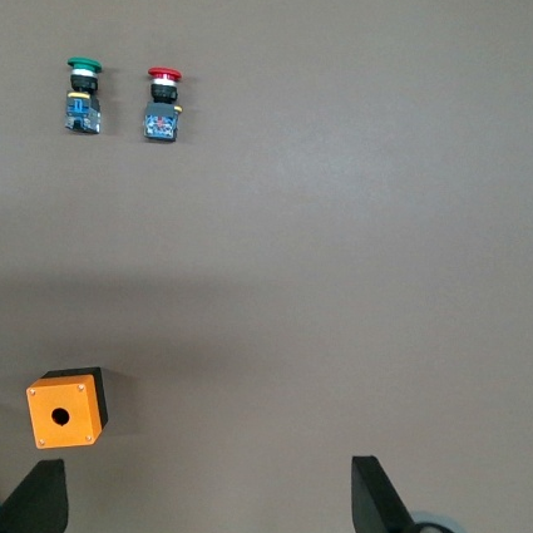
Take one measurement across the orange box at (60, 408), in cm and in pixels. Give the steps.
Actual size ≈ 8.8 cm
Opposite edges: (30, 413), (105, 403)
Apparent size = √((105 − 30)² + (413 − 403)²) = 76 px
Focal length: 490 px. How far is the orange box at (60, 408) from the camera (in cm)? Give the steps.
Distance from the camera = focal length × actual size ÷ apparent size = 490 × 8.8 ÷ 76 = 56.7 cm
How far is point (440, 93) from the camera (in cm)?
57.3
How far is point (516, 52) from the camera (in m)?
0.56
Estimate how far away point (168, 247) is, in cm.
60.7
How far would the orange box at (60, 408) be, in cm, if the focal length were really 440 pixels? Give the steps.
Distance from the camera = focal length × actual size ÷ apparent size = 440 × 8.8 ÷ 76 = 50.9 cm
